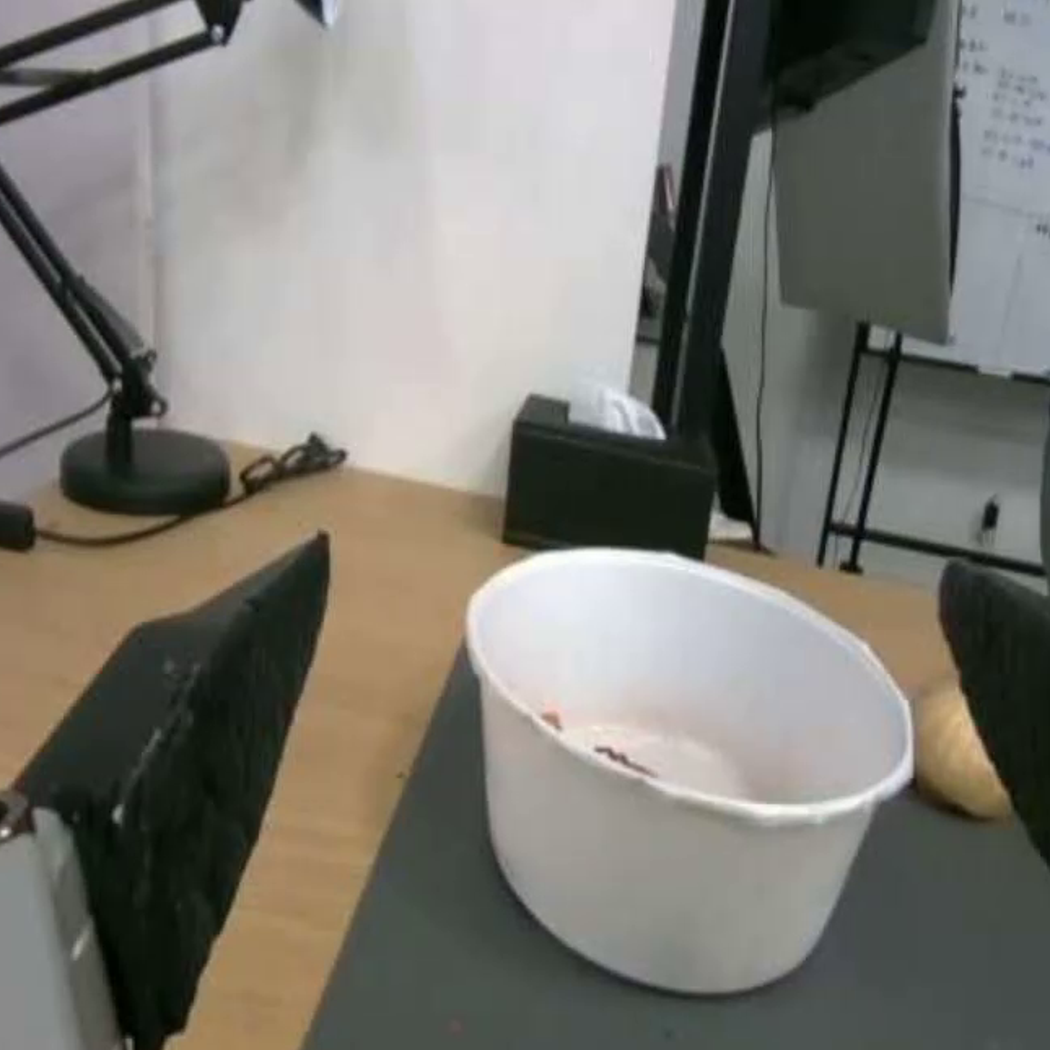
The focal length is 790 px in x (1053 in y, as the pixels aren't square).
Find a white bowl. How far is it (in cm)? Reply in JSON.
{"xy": [694, 873], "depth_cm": 31.7}
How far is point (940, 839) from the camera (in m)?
0.473
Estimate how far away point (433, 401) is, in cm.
85.0
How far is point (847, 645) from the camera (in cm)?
44.1
